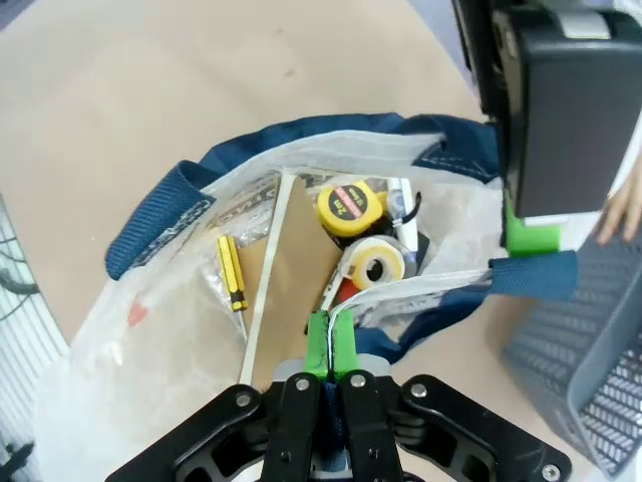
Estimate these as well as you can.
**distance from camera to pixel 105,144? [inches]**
14.9 inches

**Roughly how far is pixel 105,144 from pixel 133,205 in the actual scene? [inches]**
3.5 inches

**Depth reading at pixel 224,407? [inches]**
3.6 inches

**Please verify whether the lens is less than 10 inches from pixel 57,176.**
no

